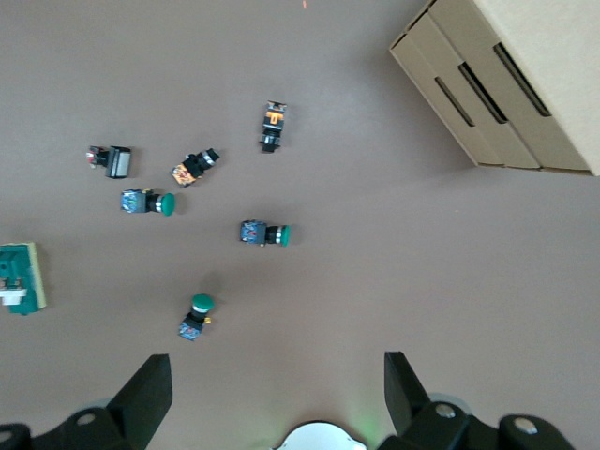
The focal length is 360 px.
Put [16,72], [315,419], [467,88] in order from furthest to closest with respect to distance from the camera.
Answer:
[315,419] > [16,72] > [467,88]

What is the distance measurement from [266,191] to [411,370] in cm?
51.0

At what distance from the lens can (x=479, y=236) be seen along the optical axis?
63.6 cm

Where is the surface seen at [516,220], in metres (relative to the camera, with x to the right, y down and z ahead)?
(0.374, -0.010, 0.630)

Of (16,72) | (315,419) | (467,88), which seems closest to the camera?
(467,88)

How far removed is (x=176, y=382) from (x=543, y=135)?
0.705 m

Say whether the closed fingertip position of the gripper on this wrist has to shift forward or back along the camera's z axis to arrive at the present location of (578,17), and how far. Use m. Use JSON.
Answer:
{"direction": "forward", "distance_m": 0.169}

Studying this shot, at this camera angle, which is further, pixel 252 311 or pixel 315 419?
pixel 315 419

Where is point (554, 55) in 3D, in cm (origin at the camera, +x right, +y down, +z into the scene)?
(23.8, -16.1, 33.8)

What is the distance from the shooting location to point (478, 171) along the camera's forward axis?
612 millimetres

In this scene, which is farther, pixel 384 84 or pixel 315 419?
pixel 315 419

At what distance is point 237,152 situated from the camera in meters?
0.602

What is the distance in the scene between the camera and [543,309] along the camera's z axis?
66.5cm

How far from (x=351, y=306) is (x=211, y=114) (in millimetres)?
410

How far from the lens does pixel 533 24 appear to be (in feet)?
1.091

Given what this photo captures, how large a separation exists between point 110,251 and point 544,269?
77.6cm

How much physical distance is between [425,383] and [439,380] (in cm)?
2.8

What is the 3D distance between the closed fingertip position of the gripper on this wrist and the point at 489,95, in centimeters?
41.3

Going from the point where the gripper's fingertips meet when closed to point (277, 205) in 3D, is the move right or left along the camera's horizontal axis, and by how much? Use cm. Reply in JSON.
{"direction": "left", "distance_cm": 3.0}

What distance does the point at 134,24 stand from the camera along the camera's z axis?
561 mm

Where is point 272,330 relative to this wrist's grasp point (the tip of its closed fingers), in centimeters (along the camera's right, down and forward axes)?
(-4.4, 13.2, 50.4)

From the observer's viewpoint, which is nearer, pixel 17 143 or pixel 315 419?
pixel 17 143

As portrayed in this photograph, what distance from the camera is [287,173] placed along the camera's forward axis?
61.0 centimetres

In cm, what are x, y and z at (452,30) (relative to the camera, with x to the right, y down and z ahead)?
(16.3, -21.3, 39.0)

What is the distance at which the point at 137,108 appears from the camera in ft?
1.923

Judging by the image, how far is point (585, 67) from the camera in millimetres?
341

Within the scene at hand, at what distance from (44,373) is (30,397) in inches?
2.35
